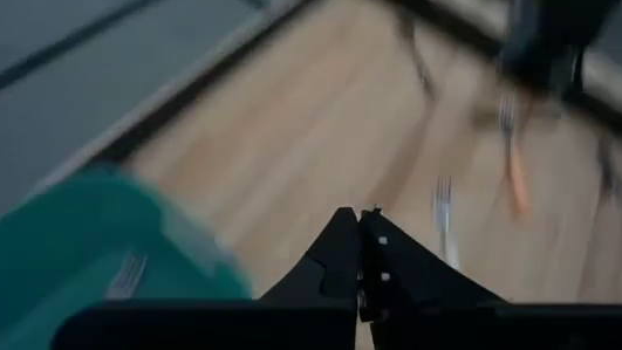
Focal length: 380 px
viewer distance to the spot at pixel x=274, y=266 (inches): 15.7
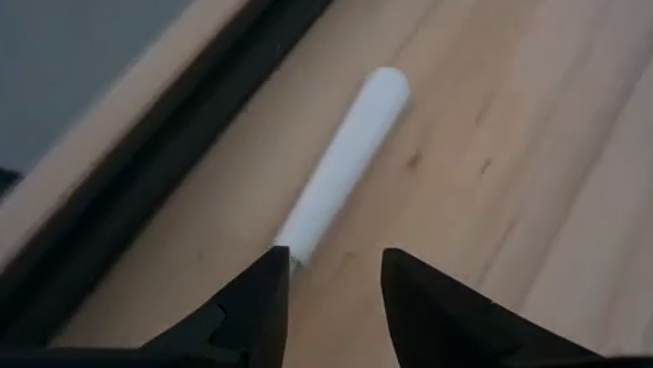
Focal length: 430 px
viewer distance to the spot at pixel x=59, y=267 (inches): 4.8
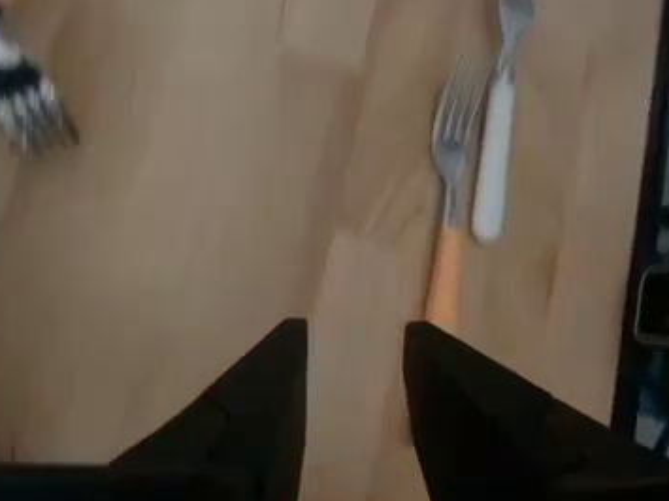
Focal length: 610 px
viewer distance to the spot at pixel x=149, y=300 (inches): 10.0
